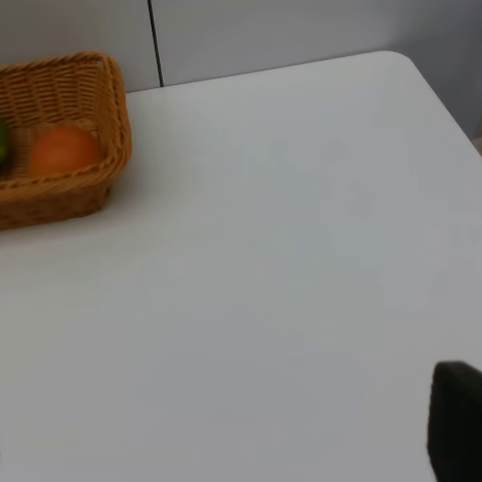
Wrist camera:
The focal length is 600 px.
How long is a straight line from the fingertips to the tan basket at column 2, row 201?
398 millimetres.
